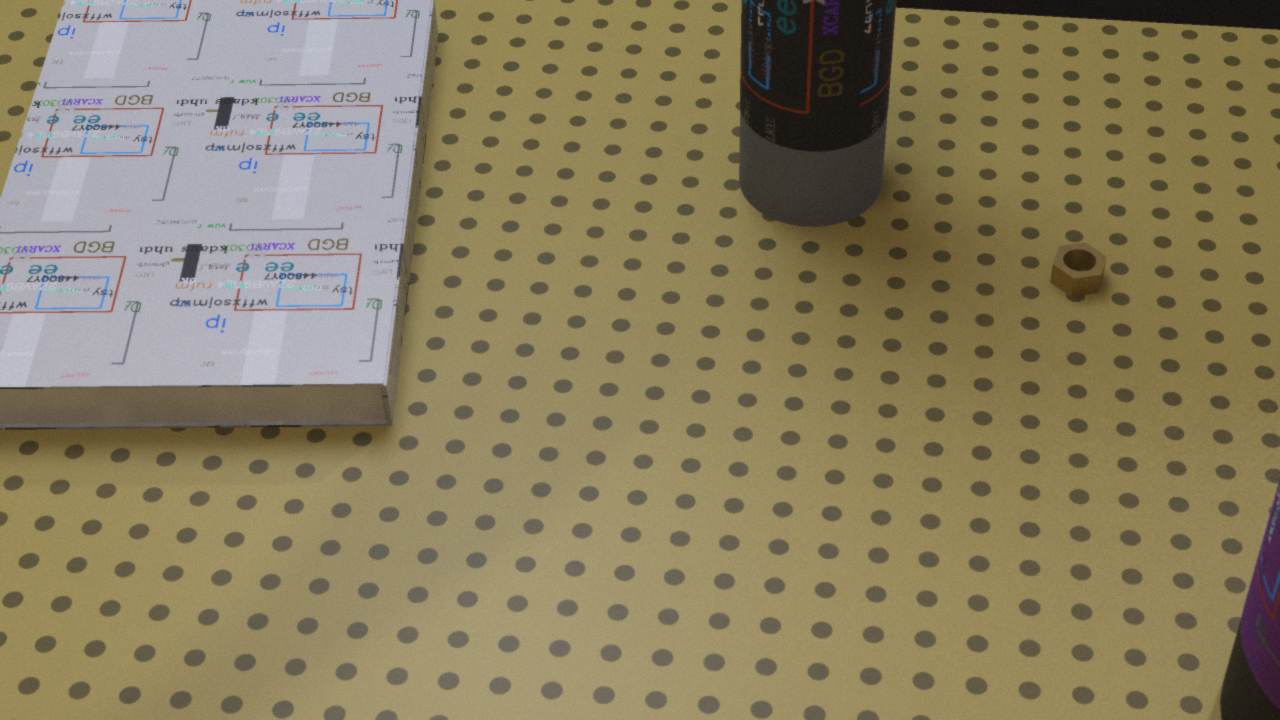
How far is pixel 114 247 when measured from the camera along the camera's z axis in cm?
86.0

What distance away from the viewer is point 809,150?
86.6 cm

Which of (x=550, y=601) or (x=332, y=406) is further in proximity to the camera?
(x=332, y=406)

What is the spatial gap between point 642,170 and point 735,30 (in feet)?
0.35

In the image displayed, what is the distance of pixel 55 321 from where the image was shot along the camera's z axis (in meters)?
0.83

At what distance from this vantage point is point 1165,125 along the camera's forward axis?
935 mm

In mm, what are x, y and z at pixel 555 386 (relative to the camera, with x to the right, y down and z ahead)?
(-32, 10, 833)

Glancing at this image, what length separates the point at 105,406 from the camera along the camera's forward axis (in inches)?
32.16

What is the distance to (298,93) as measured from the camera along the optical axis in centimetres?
92.6

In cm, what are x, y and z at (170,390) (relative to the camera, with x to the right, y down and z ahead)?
(-17.4, 1.1, 81.0)

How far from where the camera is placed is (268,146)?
902 millimetres

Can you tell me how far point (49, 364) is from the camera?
81.5 cm

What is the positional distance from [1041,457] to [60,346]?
14.51 inches

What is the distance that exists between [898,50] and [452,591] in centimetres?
35.5

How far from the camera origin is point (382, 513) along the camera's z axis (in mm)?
790

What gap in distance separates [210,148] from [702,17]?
237mm

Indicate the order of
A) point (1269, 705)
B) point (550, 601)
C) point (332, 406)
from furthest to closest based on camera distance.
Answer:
point (332, 406), point (550, 601), point (1269, 705)

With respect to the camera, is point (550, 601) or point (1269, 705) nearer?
point (1269, 705)

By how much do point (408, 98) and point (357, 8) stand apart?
0.07 meters

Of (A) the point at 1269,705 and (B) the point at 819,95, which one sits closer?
(A) the point at 1269,705

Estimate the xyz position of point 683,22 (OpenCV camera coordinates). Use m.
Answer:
(0.020, -0.154, 0.994)

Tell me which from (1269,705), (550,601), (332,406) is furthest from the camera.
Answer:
(332,406)

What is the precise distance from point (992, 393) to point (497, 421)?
18.7cm
